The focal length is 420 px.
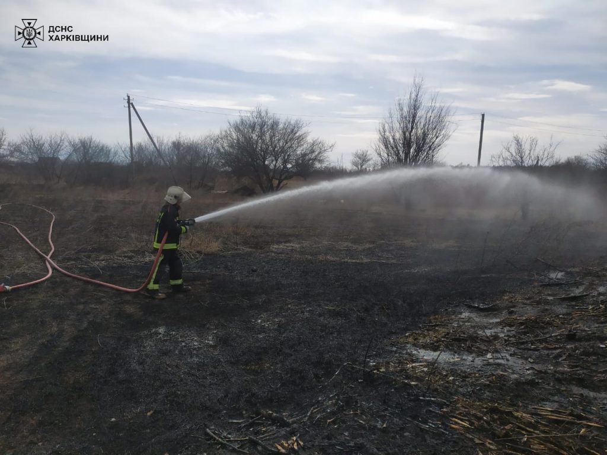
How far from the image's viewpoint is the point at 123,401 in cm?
368

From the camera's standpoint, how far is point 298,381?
4035 mm

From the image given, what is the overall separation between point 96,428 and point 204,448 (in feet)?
3.05

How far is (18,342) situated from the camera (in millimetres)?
4789

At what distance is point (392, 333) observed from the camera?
5.34 meters

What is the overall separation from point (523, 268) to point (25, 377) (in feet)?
29.2

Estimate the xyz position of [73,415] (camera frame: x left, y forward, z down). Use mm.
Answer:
(1878, 3443, 1530)

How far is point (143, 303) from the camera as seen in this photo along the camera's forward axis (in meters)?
6.41

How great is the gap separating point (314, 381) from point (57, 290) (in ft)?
16.2

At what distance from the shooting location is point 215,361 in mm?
4520

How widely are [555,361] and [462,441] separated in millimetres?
1900

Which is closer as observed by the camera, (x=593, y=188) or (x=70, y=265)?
(x=70, y=265)

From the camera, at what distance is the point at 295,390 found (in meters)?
3.87

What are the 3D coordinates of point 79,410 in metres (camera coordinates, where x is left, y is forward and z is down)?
(1.86, 3.51, 1.52)

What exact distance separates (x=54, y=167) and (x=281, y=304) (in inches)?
1022

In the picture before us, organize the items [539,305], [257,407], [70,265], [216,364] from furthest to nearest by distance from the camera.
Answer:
1. [70,265]
2. [539,305]
3. [216,364]
4. [257,407]

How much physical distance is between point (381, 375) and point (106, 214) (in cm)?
1323

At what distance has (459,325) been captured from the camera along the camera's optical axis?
5594 mm

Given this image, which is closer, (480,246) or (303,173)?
(480,246)

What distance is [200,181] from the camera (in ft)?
98.8

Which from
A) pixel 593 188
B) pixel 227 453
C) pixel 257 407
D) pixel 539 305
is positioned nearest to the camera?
pixel 227 453

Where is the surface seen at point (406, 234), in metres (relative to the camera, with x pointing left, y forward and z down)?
(-3.60, 14.80, 0.24)

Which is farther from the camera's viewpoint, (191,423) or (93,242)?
(93,242)
